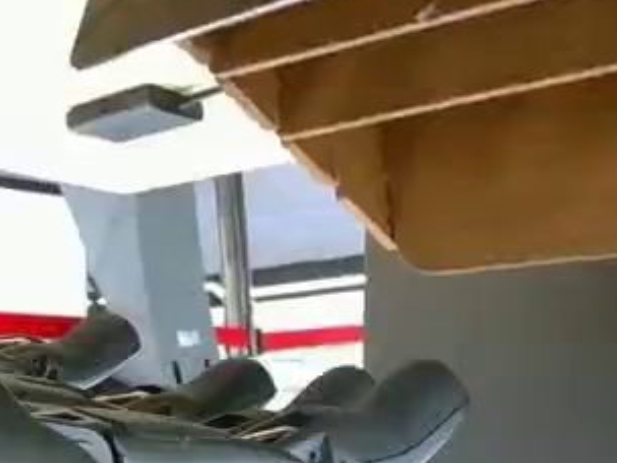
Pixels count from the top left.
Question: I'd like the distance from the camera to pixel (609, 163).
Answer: 21.5 cm

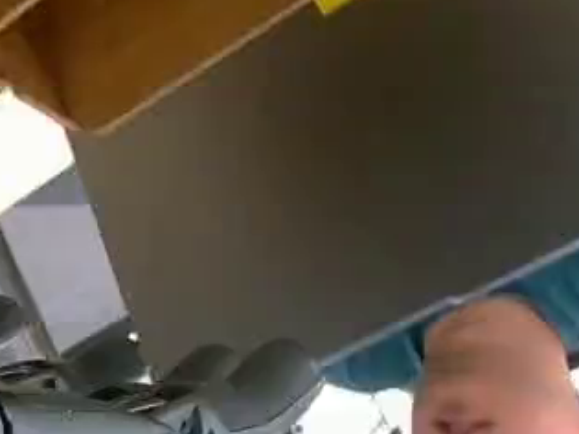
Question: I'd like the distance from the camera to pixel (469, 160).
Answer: 32.8 cm

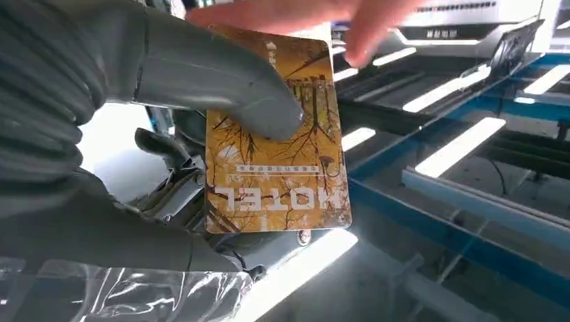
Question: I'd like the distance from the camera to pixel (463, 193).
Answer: 218.8 cm

